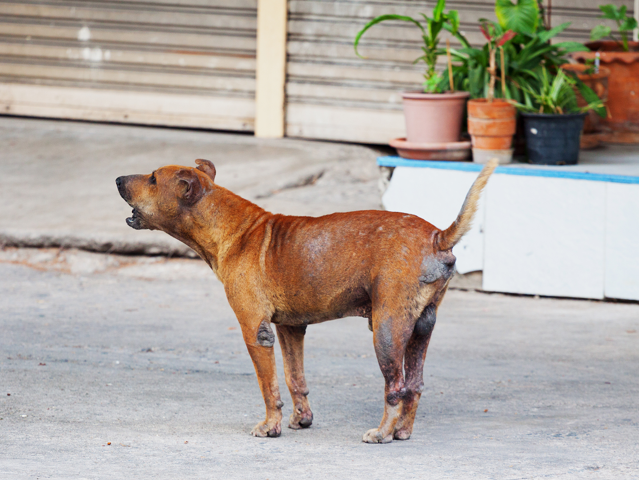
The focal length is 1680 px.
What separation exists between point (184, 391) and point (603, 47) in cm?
946

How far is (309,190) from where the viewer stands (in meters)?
16.7

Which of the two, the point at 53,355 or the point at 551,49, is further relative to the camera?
the point at 551,49

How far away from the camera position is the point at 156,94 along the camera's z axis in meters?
20.9

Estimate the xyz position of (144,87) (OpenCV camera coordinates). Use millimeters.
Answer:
(-2192, -1903, 20975)

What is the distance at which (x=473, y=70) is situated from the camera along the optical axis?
13.8 meters

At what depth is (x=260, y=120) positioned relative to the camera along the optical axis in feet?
66.5

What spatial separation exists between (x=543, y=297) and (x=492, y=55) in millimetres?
1932

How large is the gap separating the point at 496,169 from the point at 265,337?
5821 millimetres

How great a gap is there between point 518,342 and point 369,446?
12.7 ft

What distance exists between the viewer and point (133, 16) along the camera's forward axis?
68.0 feet

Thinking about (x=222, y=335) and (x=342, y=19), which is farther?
(x=342, y=19)

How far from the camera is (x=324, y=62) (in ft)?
65.0

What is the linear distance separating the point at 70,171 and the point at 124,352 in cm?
778

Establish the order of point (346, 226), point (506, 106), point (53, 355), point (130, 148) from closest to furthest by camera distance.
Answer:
1. point (346, 226)
2. point (53, 355)
3. point (506, 106)
4. point (130, 148)

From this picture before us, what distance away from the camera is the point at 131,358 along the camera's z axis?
10.1m

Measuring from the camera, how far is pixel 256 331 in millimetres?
7306

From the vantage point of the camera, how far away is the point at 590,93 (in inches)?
550

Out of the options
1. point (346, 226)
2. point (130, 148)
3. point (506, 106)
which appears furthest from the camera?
point (130, 148)

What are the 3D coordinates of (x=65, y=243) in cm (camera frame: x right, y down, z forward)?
(-223, 3, 1473)

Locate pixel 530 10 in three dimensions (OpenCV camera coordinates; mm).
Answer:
(1674, -1817, 13291)

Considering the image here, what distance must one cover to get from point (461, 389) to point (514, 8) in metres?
5.13

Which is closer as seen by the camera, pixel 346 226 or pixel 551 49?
pixel 346 226
